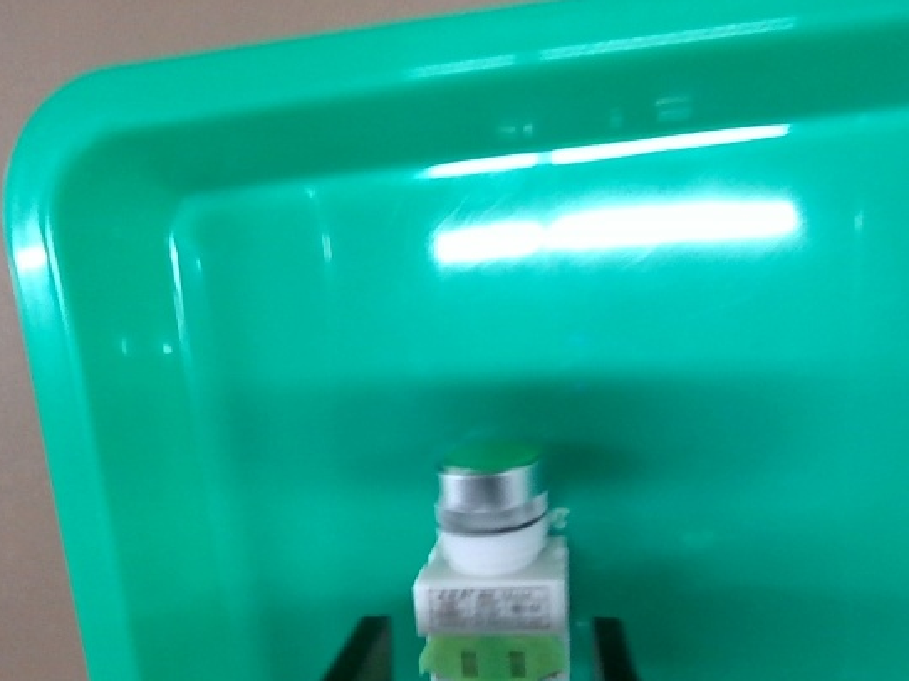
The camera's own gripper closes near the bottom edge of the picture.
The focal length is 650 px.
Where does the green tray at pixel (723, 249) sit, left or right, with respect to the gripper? right
